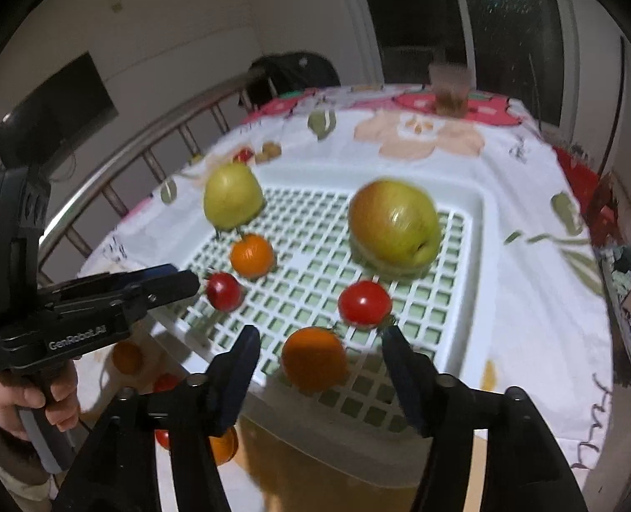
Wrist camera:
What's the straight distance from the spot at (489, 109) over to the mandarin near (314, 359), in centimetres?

Close to 62.6 centimetres.

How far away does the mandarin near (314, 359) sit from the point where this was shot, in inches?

5.0 inches from the camera.

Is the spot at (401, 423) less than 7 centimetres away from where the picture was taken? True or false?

False

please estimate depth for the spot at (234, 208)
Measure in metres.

Estimated at 0.255 metres.

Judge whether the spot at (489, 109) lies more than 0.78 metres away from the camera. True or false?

False

